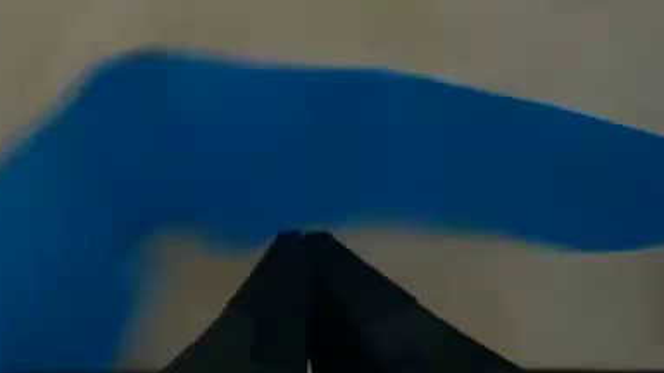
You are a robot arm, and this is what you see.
if the hand moves 10 cm straight ahead, does it still fall short of the bandage at pixel (388, 142)
Yes or no?
Answer: no
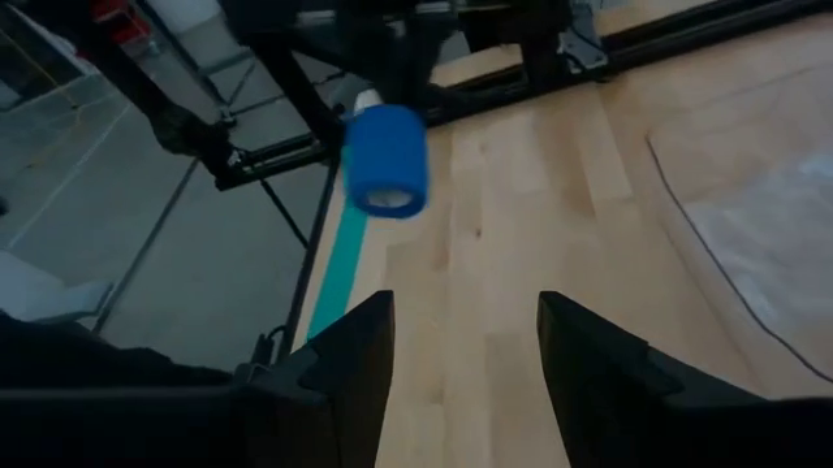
if the hand moves 24 cm straight ahead, does it still fall short of the bandage at pixel (387, 159)
Yes or no?
Answer: no
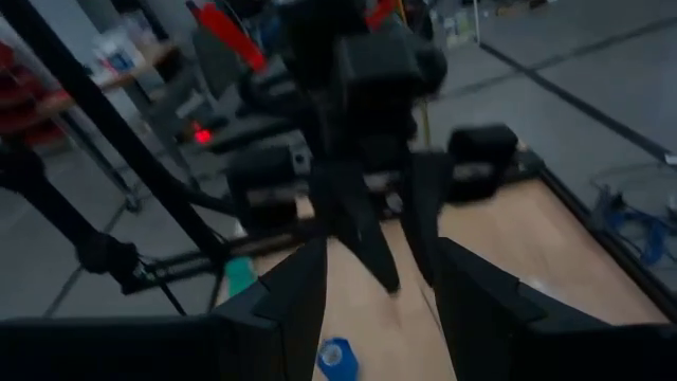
if the hand moves 70 cm straight ahead, does it still fall short of the roll at pixel (336, 361)
Yes or no?
Answer: no
